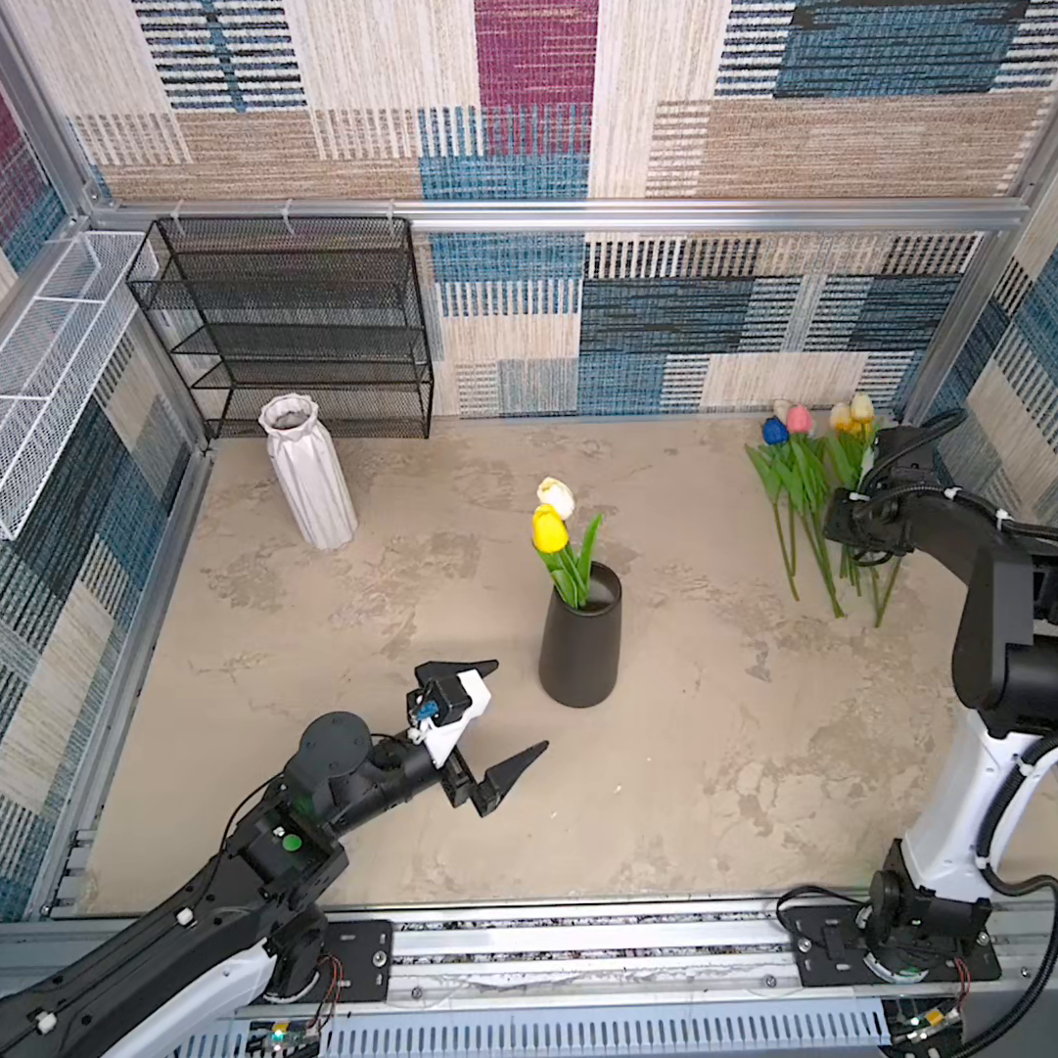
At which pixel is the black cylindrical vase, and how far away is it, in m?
(577, 656), 0.913 m
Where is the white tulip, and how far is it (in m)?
(577, 572), 0.782 m
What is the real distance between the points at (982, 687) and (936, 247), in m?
0.743
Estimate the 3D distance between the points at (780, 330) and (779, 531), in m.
0.325
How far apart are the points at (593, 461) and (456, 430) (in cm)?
23.5
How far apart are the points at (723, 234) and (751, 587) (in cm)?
49.5
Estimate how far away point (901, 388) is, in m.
1.259
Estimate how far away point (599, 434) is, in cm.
122.9
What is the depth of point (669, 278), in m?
1.091
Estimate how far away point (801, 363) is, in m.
1.218
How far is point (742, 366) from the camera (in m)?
1.223
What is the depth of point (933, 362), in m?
1.180
